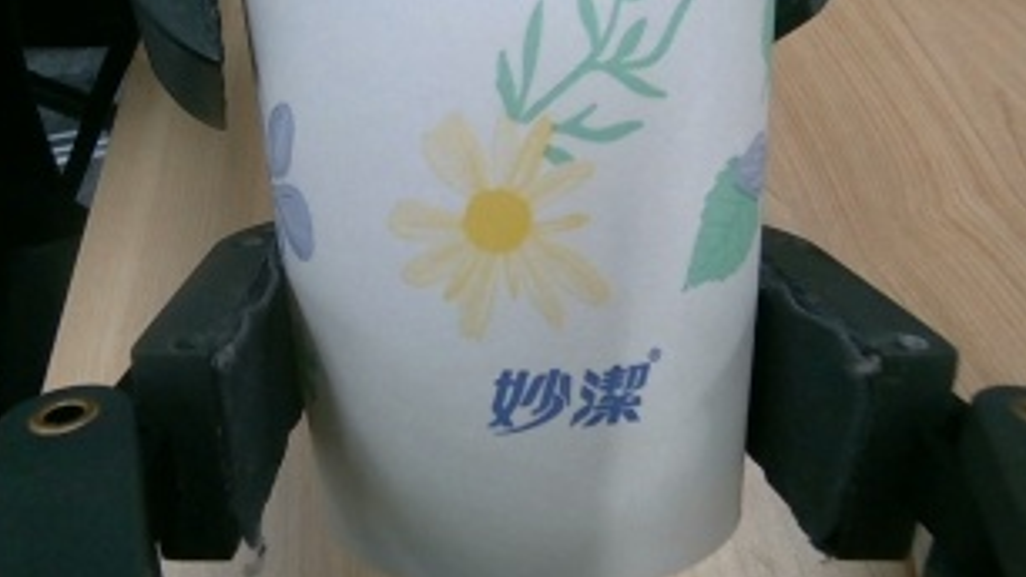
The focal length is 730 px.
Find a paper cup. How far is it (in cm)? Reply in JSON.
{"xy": [511, 199], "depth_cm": 6.4}
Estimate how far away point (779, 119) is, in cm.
27.1
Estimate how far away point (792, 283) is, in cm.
7.9
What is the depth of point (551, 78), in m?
0.061
